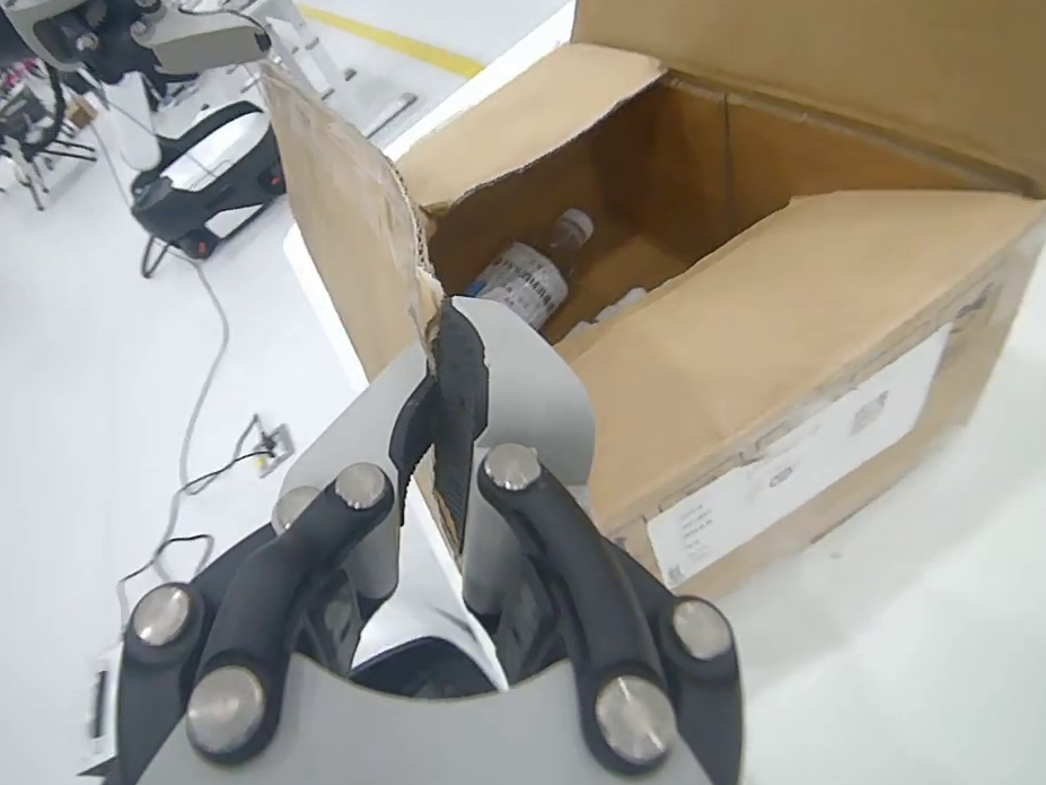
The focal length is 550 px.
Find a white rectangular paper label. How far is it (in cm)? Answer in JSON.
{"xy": [731, 511], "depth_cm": 19.7}
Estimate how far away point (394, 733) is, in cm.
5.6
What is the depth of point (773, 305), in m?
0.20
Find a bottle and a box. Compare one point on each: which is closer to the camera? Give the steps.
Bottle: at (532, 278), depth ≈ 37.5 cm
Box: at (856, 29), depth ≈ 20.0 cm
Compare the depths: 20.0 < 37.5
Answer: box
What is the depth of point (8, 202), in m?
4.43
